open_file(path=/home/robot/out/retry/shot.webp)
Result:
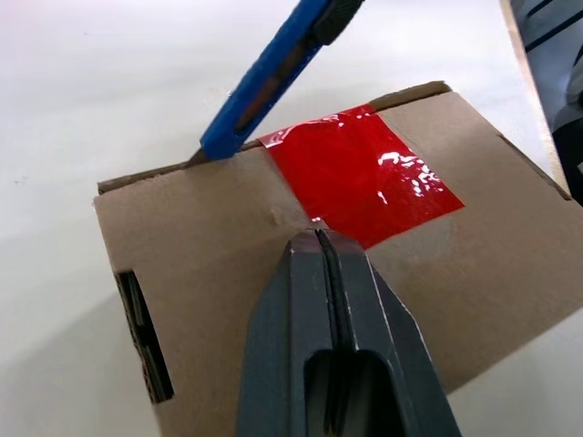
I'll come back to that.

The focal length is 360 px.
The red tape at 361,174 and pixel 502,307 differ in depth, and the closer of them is pixel 502,307.
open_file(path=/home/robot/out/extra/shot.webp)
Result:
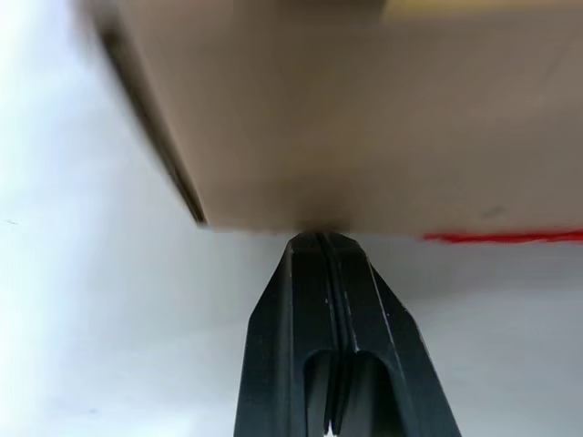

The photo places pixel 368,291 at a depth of 6.6 centimeters.
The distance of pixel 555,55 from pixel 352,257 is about 5.2 centimeters.
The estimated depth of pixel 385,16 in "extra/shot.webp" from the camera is 6.3 centimeters.
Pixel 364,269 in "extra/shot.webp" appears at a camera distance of 7.1 centimeters.
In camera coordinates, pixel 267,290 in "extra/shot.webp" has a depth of 7.1 centimeters.
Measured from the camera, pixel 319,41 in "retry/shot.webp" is 9.6 centimeters away.
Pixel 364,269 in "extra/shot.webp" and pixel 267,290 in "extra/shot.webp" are 2.0 centimeters apart.
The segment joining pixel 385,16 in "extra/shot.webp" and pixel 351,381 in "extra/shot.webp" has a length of 6.4 centimeters.
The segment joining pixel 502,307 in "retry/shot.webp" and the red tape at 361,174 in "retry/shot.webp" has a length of 5.7 centimeters.
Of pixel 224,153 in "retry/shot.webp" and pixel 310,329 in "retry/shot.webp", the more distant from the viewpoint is pixel 224,153 in "retry/shot.webp".
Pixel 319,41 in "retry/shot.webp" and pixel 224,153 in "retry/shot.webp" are 4.5 centimeters apart.
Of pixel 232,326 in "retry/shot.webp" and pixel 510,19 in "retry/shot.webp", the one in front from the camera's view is pixel 232,326 in "retry/shot.webp".
